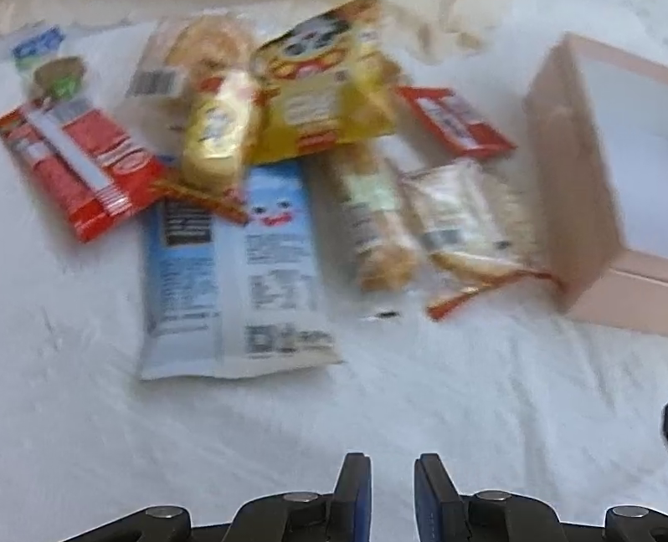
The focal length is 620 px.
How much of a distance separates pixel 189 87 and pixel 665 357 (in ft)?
1.090

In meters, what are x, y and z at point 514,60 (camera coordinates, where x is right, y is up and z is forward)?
(0.148, 0.179, 0.491)

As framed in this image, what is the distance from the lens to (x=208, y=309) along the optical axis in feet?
0.965

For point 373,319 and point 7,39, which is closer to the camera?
point 373,319

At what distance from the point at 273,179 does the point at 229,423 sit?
14.3 centimetres

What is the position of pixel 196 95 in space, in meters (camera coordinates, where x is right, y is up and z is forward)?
(-0.081, 0.102, 0.349)

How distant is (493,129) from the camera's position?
0.427 m

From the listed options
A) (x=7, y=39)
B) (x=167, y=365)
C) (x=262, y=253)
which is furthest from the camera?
(x=7, y=39)

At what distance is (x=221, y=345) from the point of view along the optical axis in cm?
28.7

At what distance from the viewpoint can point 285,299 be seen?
0.306m

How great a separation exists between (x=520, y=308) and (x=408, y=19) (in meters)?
0.266

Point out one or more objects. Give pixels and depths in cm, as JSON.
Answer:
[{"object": "snacks", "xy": [264, 152], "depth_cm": 35.4}]

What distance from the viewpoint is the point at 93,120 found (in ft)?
1.192

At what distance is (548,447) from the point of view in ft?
0.982

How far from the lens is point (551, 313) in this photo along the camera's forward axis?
1.143 ft

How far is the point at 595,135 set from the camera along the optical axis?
340 millimetres

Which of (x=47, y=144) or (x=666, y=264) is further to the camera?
(x=47, y=144)

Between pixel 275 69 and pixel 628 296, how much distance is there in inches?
9.58
